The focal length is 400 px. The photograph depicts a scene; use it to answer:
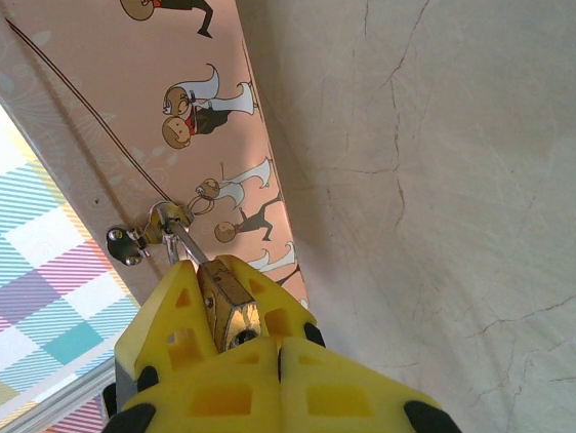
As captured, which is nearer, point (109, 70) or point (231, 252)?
point (109, 70)

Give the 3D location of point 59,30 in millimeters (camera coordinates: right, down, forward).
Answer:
(-73, -60, 124)

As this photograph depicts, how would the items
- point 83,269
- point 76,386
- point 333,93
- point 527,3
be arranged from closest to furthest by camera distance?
point 527,3 < point 333,93 < point 83,269 < point 76,386

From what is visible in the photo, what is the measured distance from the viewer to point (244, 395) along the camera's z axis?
72 millimetres

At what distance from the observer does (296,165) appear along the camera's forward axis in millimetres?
221

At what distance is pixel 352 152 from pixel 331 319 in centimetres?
17.8

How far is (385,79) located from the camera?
0.429 feet

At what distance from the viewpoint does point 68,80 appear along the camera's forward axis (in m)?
0.131

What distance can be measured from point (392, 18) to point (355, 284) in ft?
0.515

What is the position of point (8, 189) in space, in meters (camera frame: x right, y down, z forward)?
(-0.386, -0.037, 0.537)

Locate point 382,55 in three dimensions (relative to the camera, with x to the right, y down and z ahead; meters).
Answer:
(0.030, -0.051, 0.127)

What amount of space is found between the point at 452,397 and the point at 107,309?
728mm

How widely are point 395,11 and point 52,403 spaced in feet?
3.226

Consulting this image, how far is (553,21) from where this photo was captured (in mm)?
83

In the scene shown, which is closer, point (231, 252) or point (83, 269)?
point (231, 252)

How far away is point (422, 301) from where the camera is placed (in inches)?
7.26

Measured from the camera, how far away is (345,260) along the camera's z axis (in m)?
0.232

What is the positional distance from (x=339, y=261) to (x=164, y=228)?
0.110 m

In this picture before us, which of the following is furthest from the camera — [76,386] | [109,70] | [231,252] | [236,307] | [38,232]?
[76,386]

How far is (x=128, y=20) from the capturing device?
131 mm

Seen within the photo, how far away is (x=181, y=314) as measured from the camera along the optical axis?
0.121 m

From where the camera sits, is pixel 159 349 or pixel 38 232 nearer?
pixel 159 349

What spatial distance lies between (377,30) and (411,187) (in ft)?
0.184
